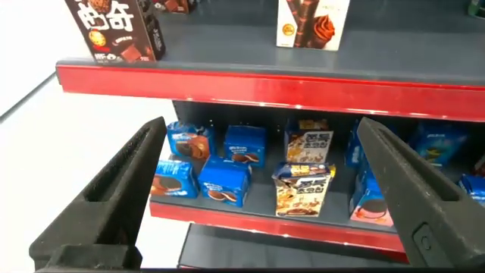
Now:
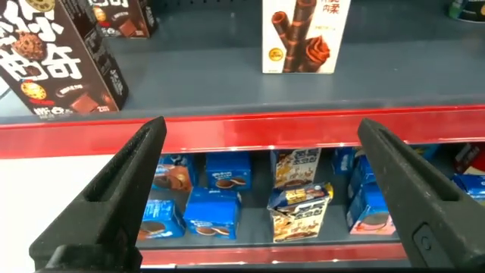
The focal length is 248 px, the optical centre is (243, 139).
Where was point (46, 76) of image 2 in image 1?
[107, 27]
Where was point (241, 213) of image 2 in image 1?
[250, 186]
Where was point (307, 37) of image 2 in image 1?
[315, 15]
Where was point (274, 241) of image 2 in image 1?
[277, 214]
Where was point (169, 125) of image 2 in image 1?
[193, 77]
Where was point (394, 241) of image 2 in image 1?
[392, 232]
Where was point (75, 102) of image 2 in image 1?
[124, 51]
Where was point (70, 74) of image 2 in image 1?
[124, 27]
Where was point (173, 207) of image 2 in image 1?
[191, 169]
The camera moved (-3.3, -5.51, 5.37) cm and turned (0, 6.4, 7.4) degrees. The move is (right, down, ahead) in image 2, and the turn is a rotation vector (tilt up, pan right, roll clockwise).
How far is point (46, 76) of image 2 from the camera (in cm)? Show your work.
Same point in image 1: (107, 27)
Lens distortion: small
With the camera's turn undone = (107, 27) rotated by (0, -6.4, -7.4) degrees = (54, 40)
Parallax in y = 40 - 76 = -36 px
Pixels from centre = 40 - 139 = -99 px
Depth = (focal length * move down - pixels from centre * move ahead) / parallax = (248 * (-5.51) - (-99) * 5.37) / (-36) = (-1366.48 - (-531.63)) / (-36) = -834.85 / (-36) = 23.2 cm
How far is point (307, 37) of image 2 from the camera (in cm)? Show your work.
Same point in image 1: (315, 15)
Lens distortion: small
With the camera's turn undone = (315, 15) rotated by (0, -6.4, -7.4) degrees = (270, 11)
Parallax in x = 270 - 307 = -37 px
Pixels from centre = 270 - 243 = 27 px
Depth = (focal length * move right - pixels from centre * move ahead) / parallax = (248 * (-3.3) - 27 * 5.37) / (-37) = (-818.4 - 144.99) / (-37) = -963.39 / (-37) = 26.0 cm
